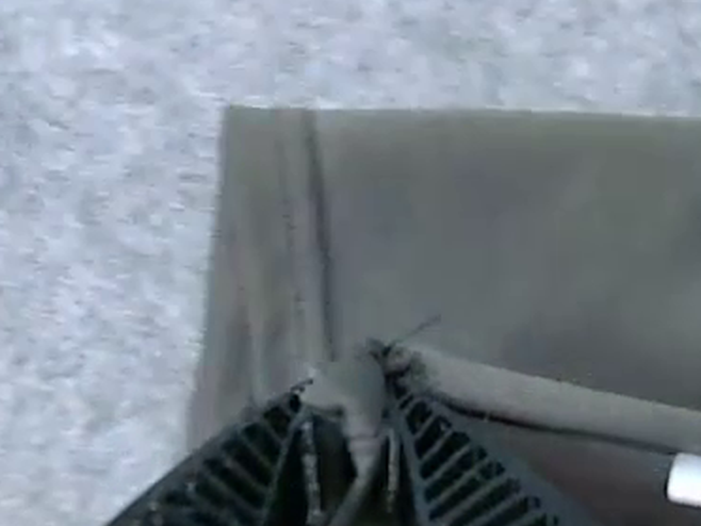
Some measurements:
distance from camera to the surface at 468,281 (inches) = 7.0
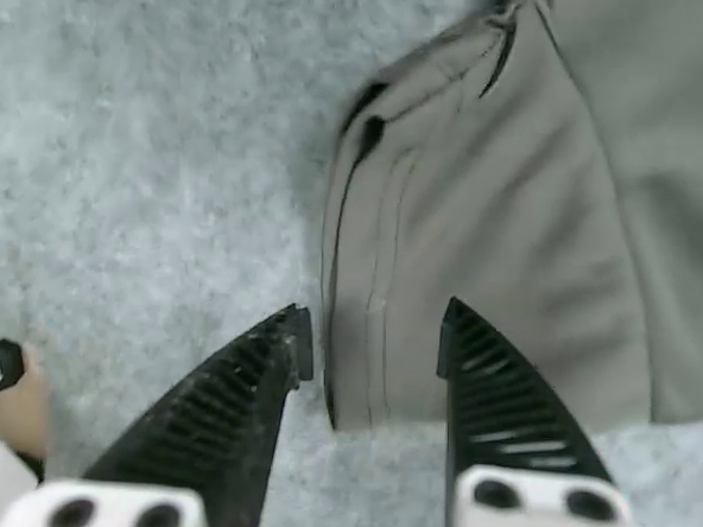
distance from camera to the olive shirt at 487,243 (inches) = 6.6
